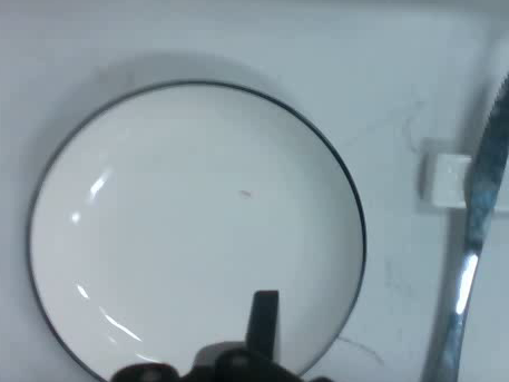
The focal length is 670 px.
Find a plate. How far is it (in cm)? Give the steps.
Pixel: (196, 229)
Opposite edges: (28, 235), (363, 222)
Apparent size = √((363 − 28)² + (235 − 222)²) = 335 px
Actual size ≈ 17.9 cm
Depth = focal length × actual size ÷ apparent size = 670 × 17.9 ÷ 335 = 35.8 cm
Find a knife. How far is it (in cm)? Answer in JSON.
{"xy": [475, 246], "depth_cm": 38.6}
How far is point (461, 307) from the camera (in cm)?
39.3
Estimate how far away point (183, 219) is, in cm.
38.0
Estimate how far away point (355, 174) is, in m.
0.386
